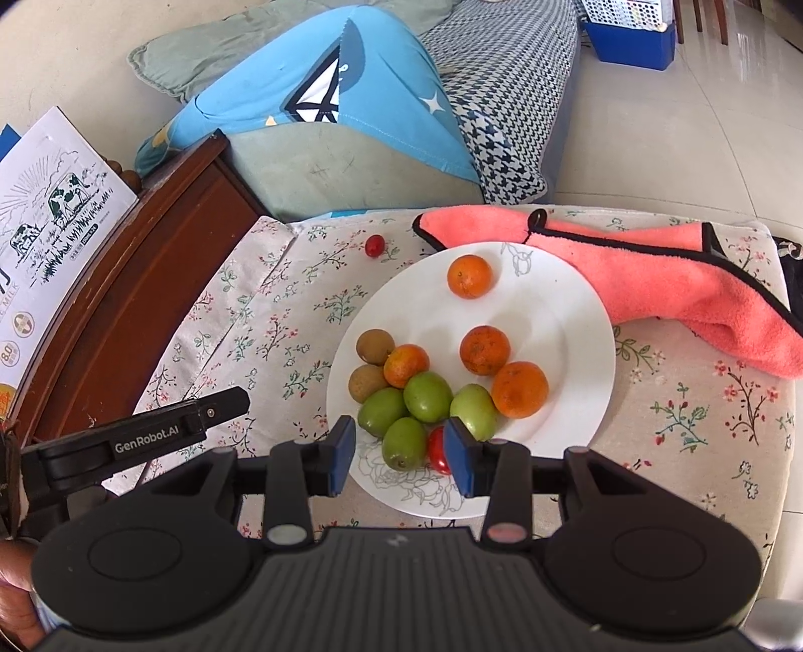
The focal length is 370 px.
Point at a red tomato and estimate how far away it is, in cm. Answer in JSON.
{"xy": [430, 449], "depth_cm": 20.8}
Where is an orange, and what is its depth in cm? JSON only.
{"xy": [520, 390], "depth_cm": 19.4}
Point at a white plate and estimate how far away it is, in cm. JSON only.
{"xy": [553, 318], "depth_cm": 23.0}
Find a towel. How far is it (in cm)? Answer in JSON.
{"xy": [670, 272], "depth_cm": 17.4}
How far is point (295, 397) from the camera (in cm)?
30.8
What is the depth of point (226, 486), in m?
0.07
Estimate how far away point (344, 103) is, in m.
0.31
